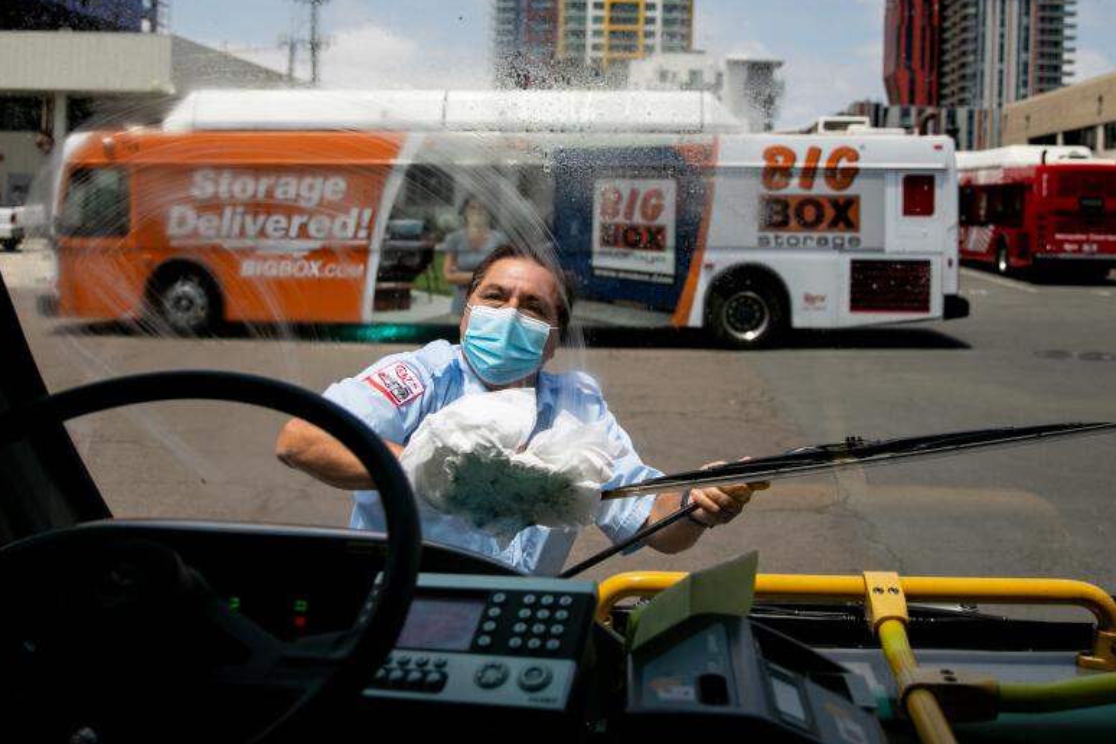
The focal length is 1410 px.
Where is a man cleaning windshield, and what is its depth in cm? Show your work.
Position in the image: (489, 365)
Opposite edges: (338, 382), (746, 501)
Span in pixels = sqrt((746 - 338)^2 + (501 - 382)^2) = 425 px
Physical span: about 69.1 cm
Depth = focal length * physical span / span in pixels = 1410 * 69.1 / 425 = 229.2 cm
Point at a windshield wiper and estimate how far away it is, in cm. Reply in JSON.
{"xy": [826, 462], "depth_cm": 198.3}
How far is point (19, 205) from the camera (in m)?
2.297
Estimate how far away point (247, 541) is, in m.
1.783
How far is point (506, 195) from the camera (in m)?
2.270
